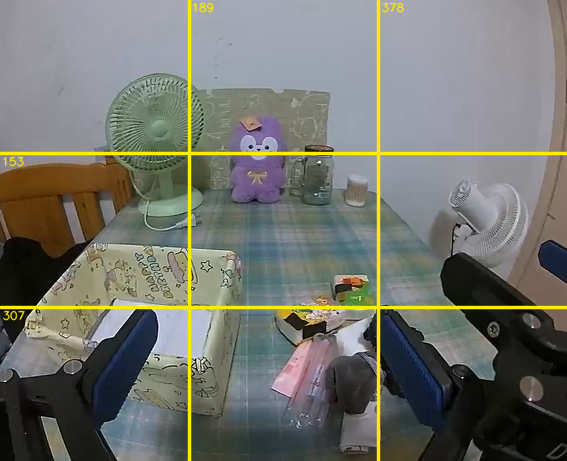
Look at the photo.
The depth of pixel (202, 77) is 24.1 in.
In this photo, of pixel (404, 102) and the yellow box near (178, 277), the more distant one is pixel (404, 102).
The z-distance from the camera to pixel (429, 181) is 32.0 in.
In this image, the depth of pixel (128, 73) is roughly 22.4 in.
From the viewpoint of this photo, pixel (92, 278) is 11.0 in away.
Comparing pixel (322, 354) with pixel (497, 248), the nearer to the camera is pixel (322, 354).
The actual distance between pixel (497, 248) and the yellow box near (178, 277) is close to 31.4 in.
